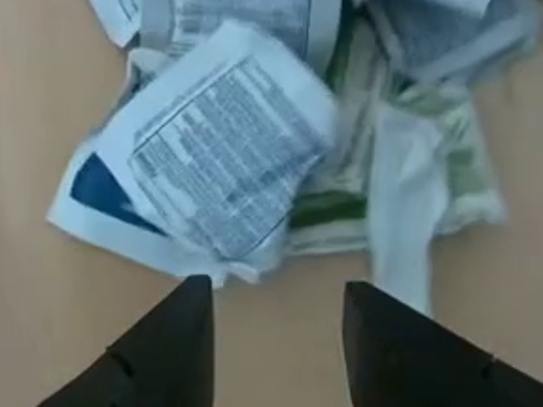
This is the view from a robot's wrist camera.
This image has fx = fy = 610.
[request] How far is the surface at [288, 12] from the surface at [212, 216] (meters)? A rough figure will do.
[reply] Straight line: 0.05 m.
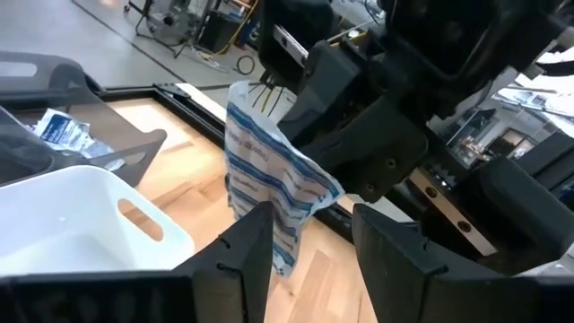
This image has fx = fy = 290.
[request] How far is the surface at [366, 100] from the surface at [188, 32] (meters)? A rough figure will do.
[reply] Straight line: 4.01 m.
